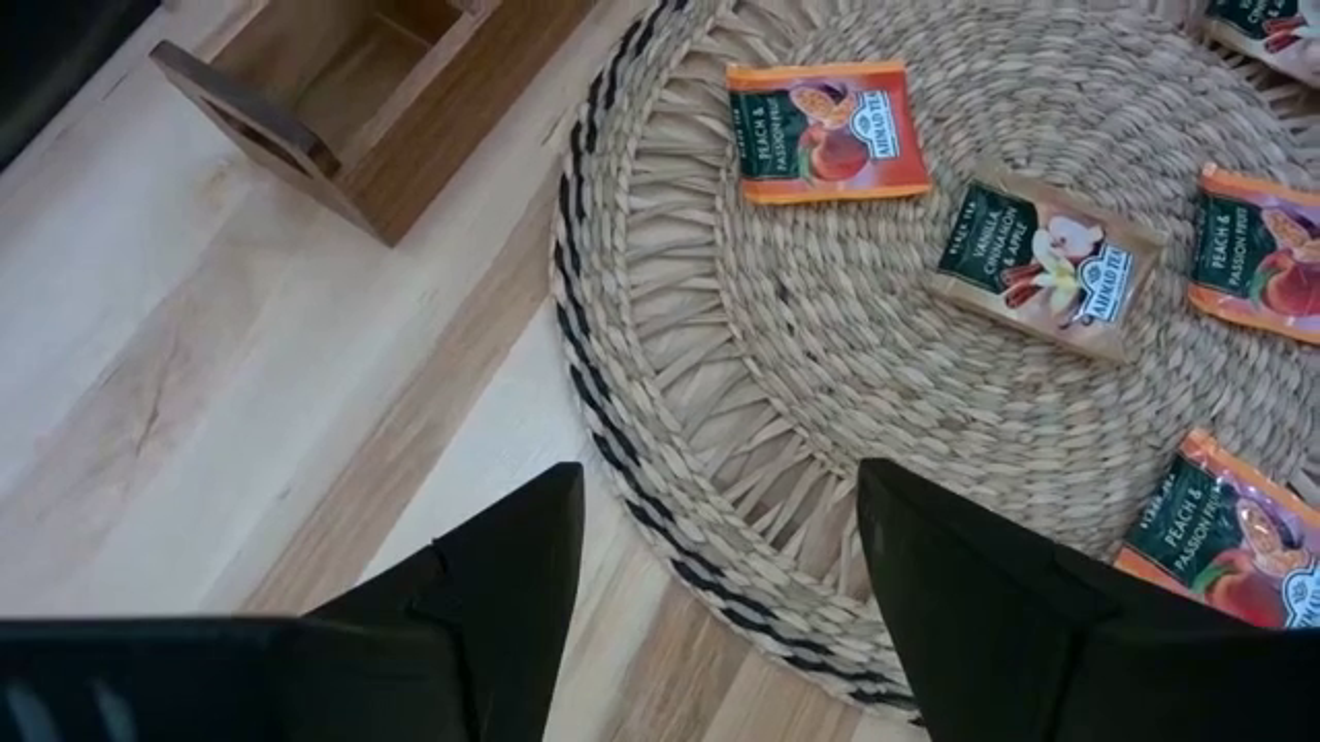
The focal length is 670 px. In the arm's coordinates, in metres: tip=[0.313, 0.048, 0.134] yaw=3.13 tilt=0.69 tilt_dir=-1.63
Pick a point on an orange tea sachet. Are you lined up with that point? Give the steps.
Orange tea sachet: at (821, 122)
Where the gripper would land if lowered vertically: (678, 557)
Offset right in the picture ≈ 0.058 m
Offset up in the picture ≈ 0.169 m
Picture right, in the arm's axes = (cos(yaw), sin(yaw)) = (cos(3.13), sin(3.13)) = (-1.000, 0.012)
Picture up, in the arm's axes = (-sin(yaw), cos(yaw)) = (-0.012, -1.000)
Move = offset right * picture right + offset up * picture up = 0.058 * (-1.000, 0.012) + 0.169 * (-0.012, -1.000) = (-0.060, -0.168) m
Goal = tip + move = (0.313, 0.048) + (-0.060, -0.168) = (0.253, -0.120) m
Distance to move = sqrt((-0.060)^2 + (-0.168)^2) = 0.178 m
Lined up (within 0.02 m)? 0.178 >= 0.02, so no
